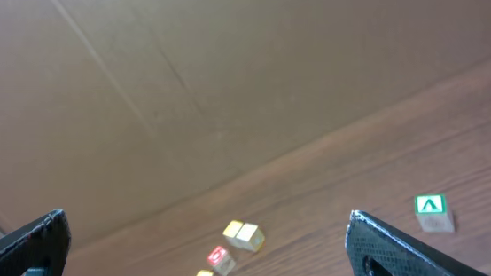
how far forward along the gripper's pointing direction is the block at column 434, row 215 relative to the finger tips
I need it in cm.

18.5

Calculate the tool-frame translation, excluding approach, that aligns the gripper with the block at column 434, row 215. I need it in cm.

26.4 right; 16.6 down

